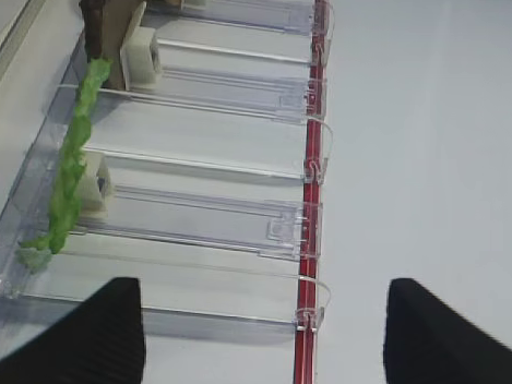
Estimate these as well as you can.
**My fingers vs the lettuce at pixel (74, 167): how far apart, left to right? Report lengths in centimetres.**
It's 8.1 cm left.

**Please say whether the red strip at pixel (309, 277) lies to the right of the robot's hand.**
yep

**What is the projected distance from the fingertips to the red strip at pixel (309, 277) along the approach direction? Report lengths in centimetres.**
Estimated 16.9 cm.

**Measured only along the gripper's pointing direction, how far away from the fingertips is the lettuce at pixel (74, 167)? Report lengths in centimetres.**
11.0 cm ahead.

